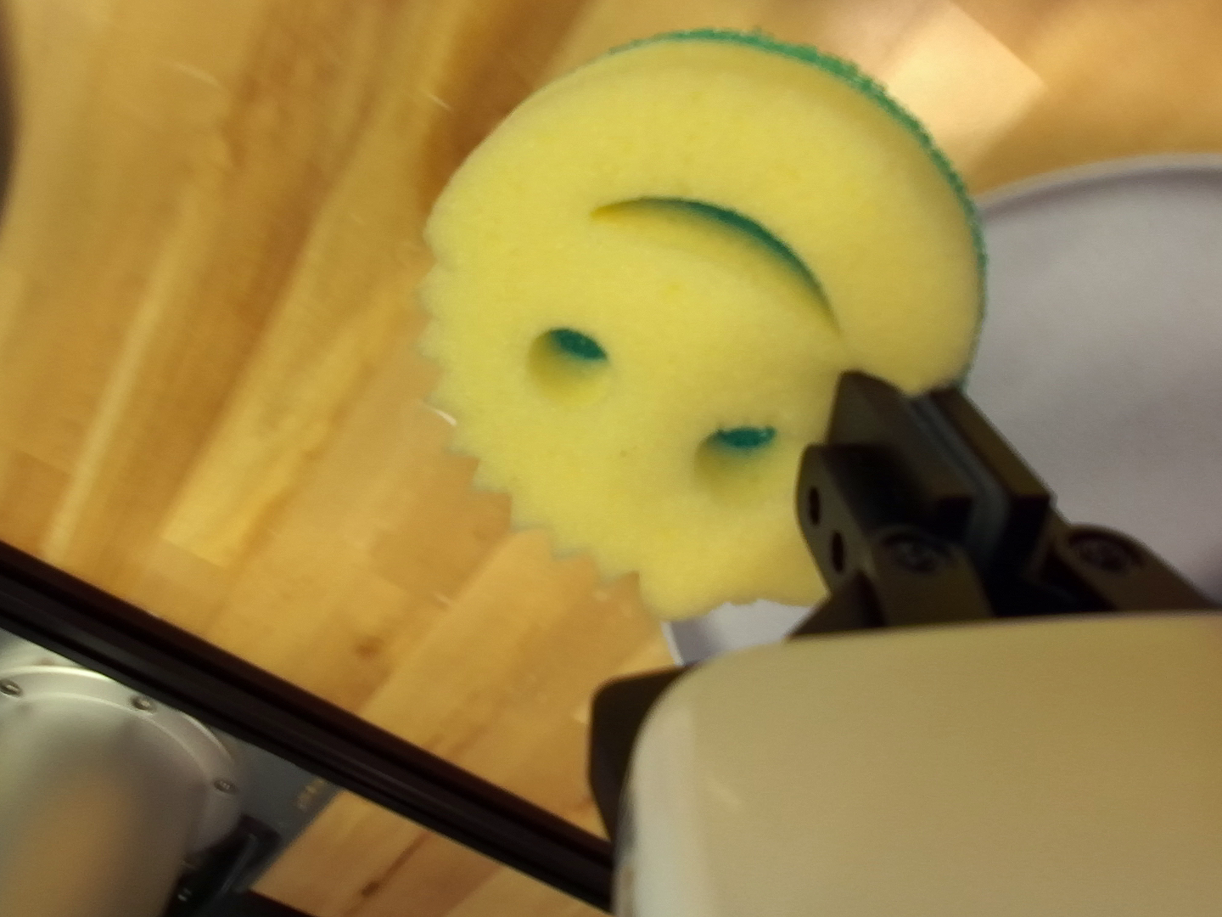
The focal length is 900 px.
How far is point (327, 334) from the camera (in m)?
0.28
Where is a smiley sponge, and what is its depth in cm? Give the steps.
Pixel: (672, 409)
Endpoints: (545, 531), (840, 62)
Apparent size = √((840 − 545)² + (531 − 62)²) = 554 px
Real size ≈ 9.4 cm
Depth = focal length × real size ÷ apparent size = 900 × 9.4 ÷ 554 = 15.3 cm
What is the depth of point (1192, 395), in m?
0.26
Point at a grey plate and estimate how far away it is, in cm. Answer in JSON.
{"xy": [1163, 340], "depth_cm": 25.5}
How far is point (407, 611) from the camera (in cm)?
34.3
